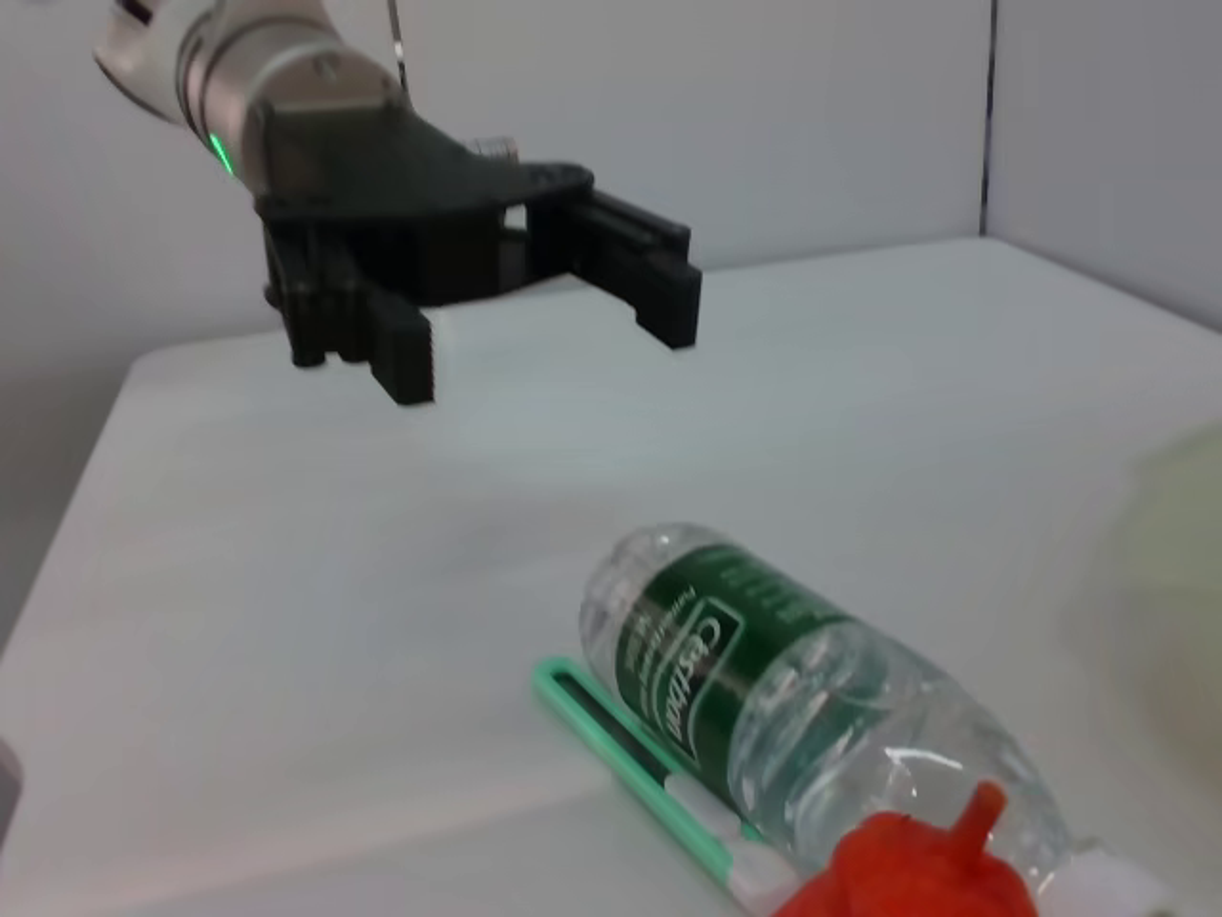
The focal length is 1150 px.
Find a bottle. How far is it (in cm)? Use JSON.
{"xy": [812, 721], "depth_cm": 28.1}
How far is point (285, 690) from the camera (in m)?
0.395
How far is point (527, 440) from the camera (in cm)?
57.2
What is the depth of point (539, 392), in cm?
63.1
